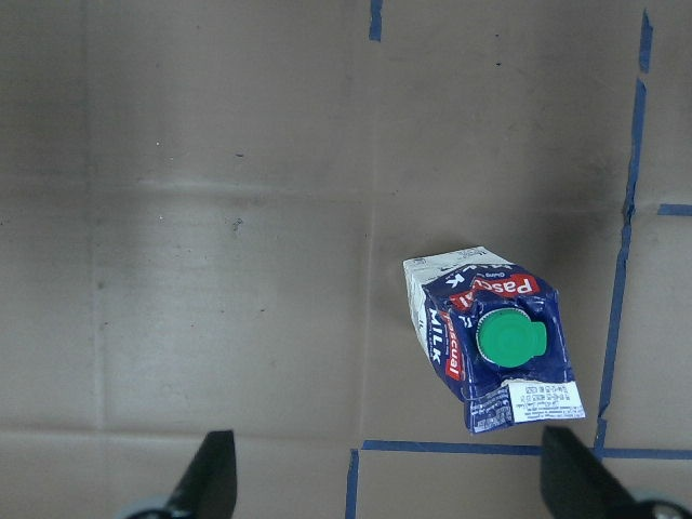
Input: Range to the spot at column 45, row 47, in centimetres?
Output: The depth is 43.2 cm.
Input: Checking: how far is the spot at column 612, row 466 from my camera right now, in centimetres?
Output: It's 49.2 cm away.
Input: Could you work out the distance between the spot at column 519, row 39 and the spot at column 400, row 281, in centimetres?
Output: Somewhere around 23.5 cm.
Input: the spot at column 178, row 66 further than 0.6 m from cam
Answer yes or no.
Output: No.
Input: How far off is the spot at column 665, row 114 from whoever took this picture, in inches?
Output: Looks like 17.4 in.
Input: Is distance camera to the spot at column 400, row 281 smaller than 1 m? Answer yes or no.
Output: Yes.
